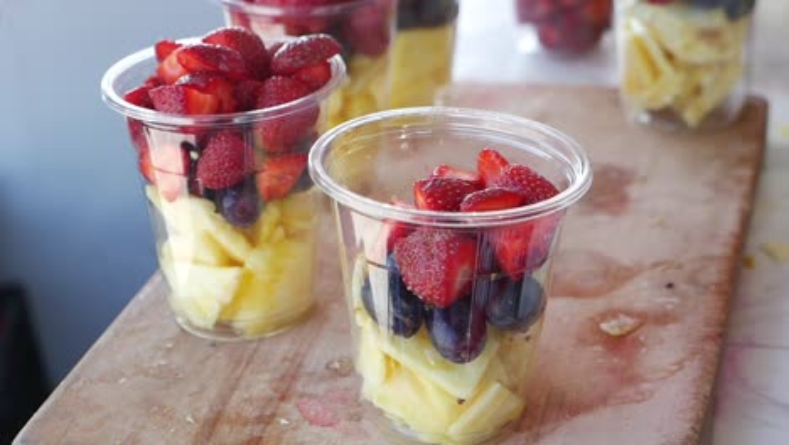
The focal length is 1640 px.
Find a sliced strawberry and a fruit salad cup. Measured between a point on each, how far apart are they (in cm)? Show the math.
Sliced strawberry: at (437, 265), depth ~ 54.5 cm
Fruit salad cup: at (226, 177), depth ~ 61.1 cm
Difference across the image ~ 8.3 cm
Depth difference = 61.1 - 54.5 = 6.6 cm
Straight-line distance = sqrt(difference across the image**2 + depth difference**2) = sqrt(8.3**2 + 6.6**2) = 10.6 cm
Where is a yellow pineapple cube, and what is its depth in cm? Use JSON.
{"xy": [486, 413], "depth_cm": 58.0}
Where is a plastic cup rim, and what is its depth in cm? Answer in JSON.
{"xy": [450, 218], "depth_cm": 54.2}
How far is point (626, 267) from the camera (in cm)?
69.8
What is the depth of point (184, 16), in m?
0.802
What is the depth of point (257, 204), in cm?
62.3
